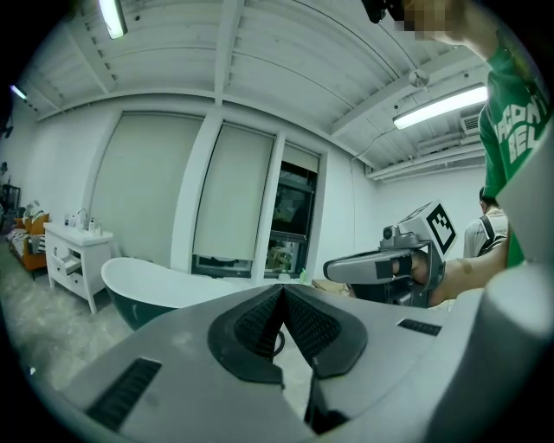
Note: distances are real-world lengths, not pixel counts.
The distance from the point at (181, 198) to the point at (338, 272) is 63.1 in.
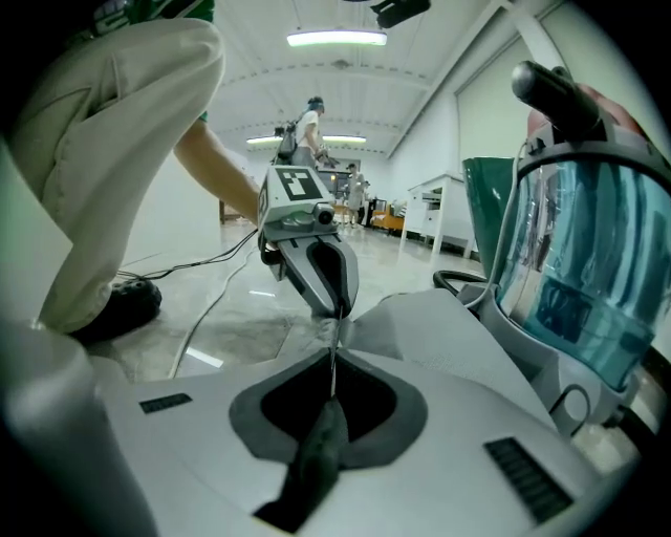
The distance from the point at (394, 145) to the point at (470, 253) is 164.2 in.
